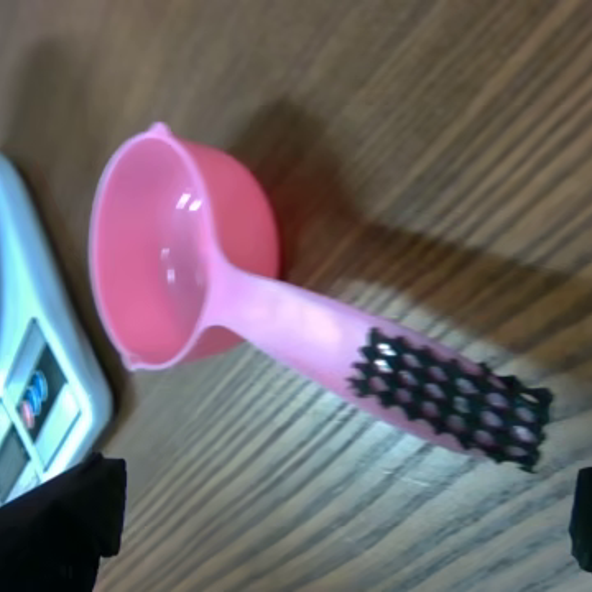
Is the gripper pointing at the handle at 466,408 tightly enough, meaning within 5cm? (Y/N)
Y
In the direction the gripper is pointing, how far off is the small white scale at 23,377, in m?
0.157m.
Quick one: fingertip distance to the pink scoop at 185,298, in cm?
Roughly 11.5cm.
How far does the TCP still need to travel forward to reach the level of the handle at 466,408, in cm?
1.2cm from the fingertips.
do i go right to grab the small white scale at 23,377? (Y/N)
N
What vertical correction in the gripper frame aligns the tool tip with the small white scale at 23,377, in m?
It's 0.081m down.
